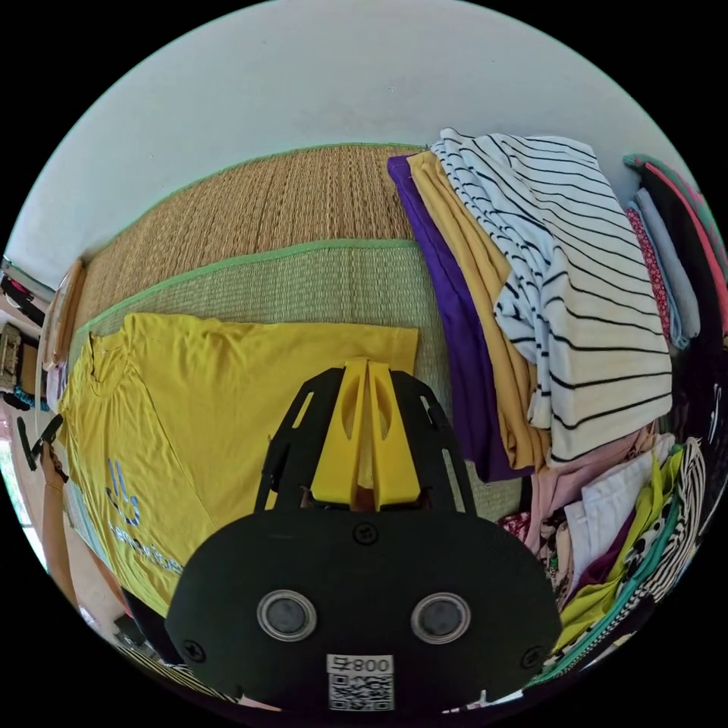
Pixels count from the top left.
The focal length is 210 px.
range offset pixel x=378, y=216 behind pixel x=422, y=189 ... 6.7 centimetres
range offset pixel x=183, y=327 behind pixel x=458, y=339 ... 4.9 centimetres
range offset pixel x=326, y=217 behind pixel x=419, y=218 ... 5.1 centimetres
pixel x=433, y=374 camera distance ... 21.2 centimetres
Distance (pixel x=433, y=374, pixel x=422, y=189) ... 20.6 centimetres
pixel x=326, y=217 distance from pixel x=419, y=218 ... 13.1 centimetres
